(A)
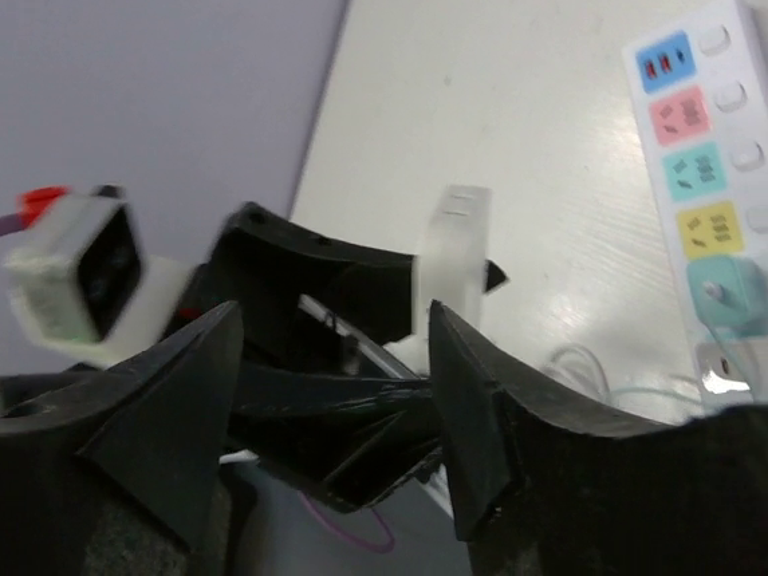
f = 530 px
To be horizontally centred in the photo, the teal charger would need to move left.
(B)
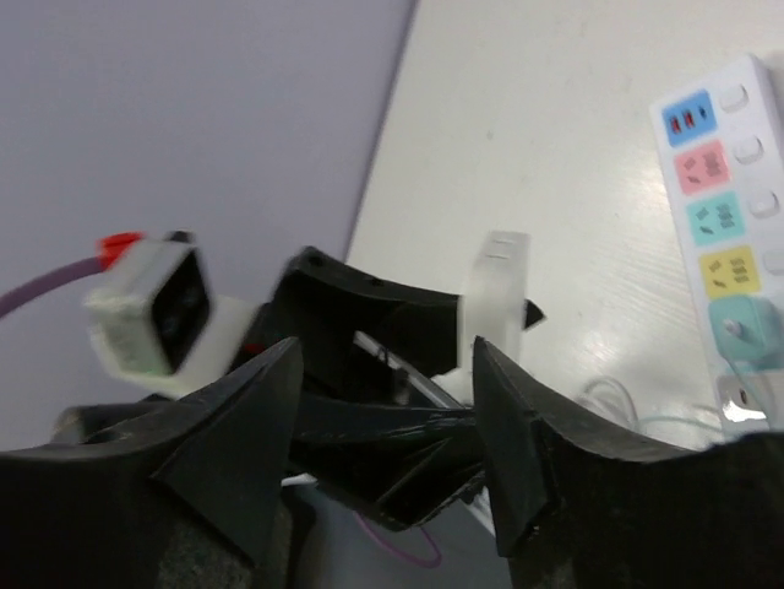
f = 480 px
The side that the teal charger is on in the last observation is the right.
